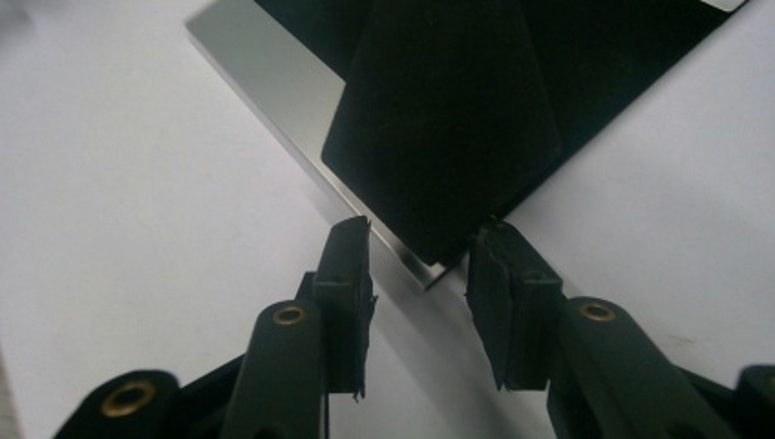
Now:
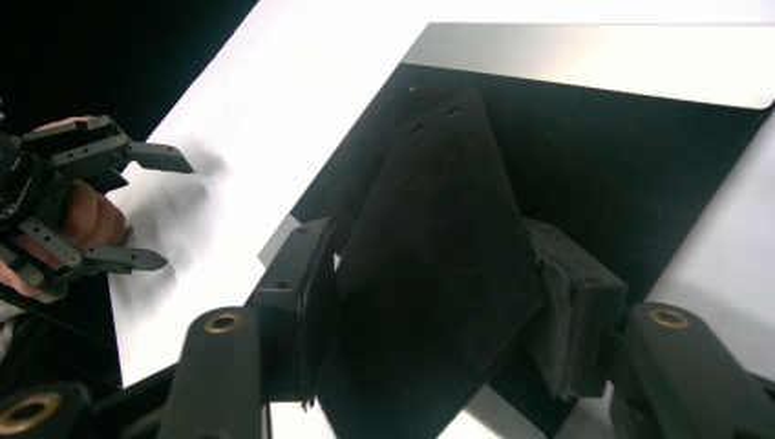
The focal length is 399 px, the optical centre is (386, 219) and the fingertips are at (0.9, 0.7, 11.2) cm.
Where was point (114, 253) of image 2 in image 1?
out of view
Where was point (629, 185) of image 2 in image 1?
[611, 44]
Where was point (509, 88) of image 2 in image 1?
out of view
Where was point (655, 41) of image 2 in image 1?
out of view
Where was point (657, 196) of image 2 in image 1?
[630, 56]
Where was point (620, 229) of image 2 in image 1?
[594, 77]
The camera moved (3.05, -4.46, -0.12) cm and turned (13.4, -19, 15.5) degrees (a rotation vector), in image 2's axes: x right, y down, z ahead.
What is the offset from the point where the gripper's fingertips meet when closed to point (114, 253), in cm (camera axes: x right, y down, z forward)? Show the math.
Same point in image 1: out of view, so can't triangulate
Estimated depth ≈ 24.5 cm
Right of the camera ≈ -16.9 cm
Down from the camera ≈ 2.1 cm
From the fingertips = (right, down, depth) − fingertips = (-16.9, 2.1, 24.5) − (0.9, 0.7, 11.2) = (-17.8, 1.4, 13.3) cm
If I closed now, would that point be between the fingertips? no
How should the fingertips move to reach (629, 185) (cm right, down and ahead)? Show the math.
Same point in image 1: (611, 44)
Lens distortion: small
With the camera's turn undone = (611, 44) rotated by (-13.4, 19, -15.5) degrees = (735, 37)
Shift in y = 37 − 185 = -148 px
Pixels from centre = 37 − 219 = -182 px
Depth = (focal length × move down − pixels from centre × move ahead) ÷ shift = (399 × (-4.46) − (-182) × (-0.12)) ÷ (-148) = (-1779.54 − 21.84) ÷ (-148) = -1801.38 ÷ (-148) = 12.2 cm
Right of the camera = (x − centre x) × depth ÷ focal length = (629 − 386) × 12.2 ÷ 399 = 7.4 cm
Down from the camera = (y − centre y) × depth ÷ focal length = (185 − 219) × 12.2 ÷ 399 = -1.0 cm
From the fingertips = (right, down, depth) − fingertips = (7.4, -1.0, 12.2) − (0.9, 0.7, 11.2) = (6.5, -1.7, 1.0) cm
If I closed now, would that point be between the fingertips? no
